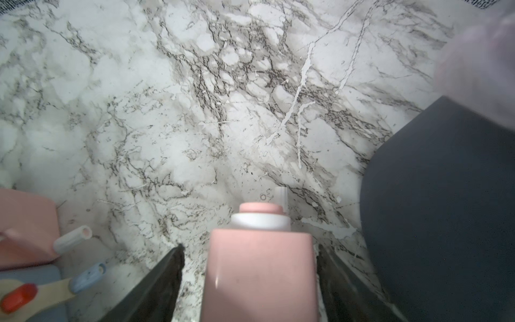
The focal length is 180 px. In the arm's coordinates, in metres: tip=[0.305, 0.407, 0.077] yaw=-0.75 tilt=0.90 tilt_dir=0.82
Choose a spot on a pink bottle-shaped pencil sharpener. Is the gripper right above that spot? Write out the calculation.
Pink bottle-shaped pencil sharpener: at (260, 273)
Spot straight below the gripper: (252, 259)
Gap right in the image ~ 0.003 m
Gap up in the image ~ -0.004 m
Image right, in the arm's axes = (cos(yaw), sin(yaw)) = (cos(-0.75), sin(-0.75)) = (0.732, -0.682)
Image up, in the arm's axes = (-sin(yaw), cos(yaw)) = (0.682, 0.732)
Move = gap right * image right + gap up * image up = 0.003 * (0.732, -0.682) + (-0.004) * (0.682, 0.732) = (-0.001, -0.005) m
New position = tip + move = (0.305, 0.407) + (-0.001, -0.005) = (0.304, 0.402) m
Length of the move = sqrt((-0.001)**2 + (-0.005)**2) = 0.005 m
Lined up (within 0.02 m)? 0.005 < 0.02, so yes
